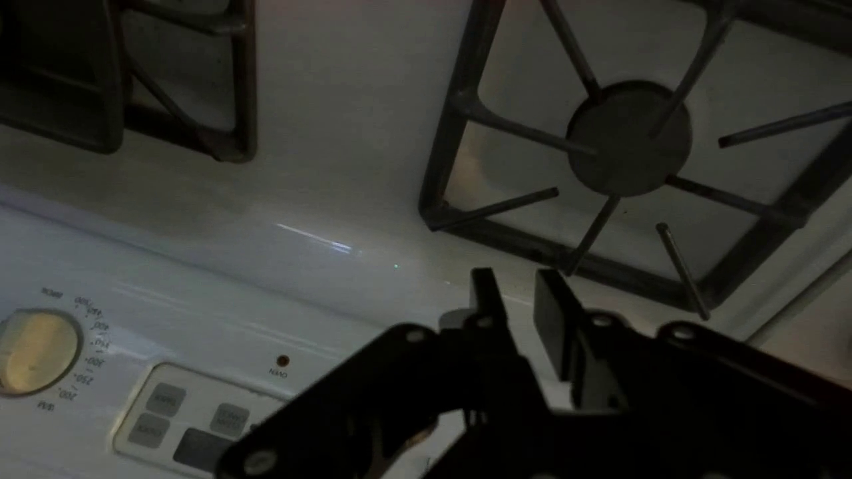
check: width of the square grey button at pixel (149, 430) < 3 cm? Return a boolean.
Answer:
true
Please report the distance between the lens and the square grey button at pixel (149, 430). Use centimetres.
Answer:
28.3 cm
